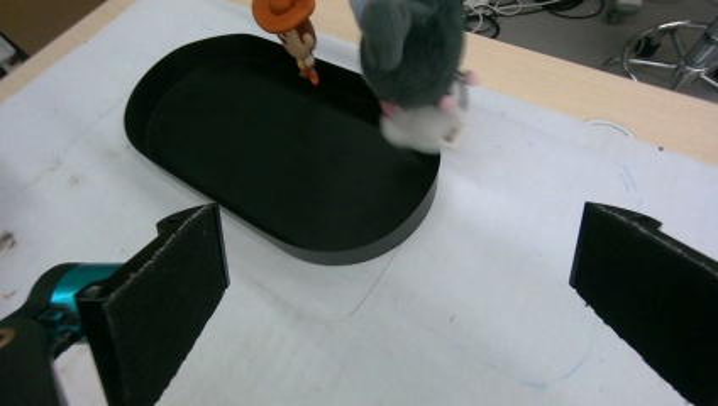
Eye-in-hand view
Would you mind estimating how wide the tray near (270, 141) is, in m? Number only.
0.153
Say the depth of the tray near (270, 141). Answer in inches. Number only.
12.8
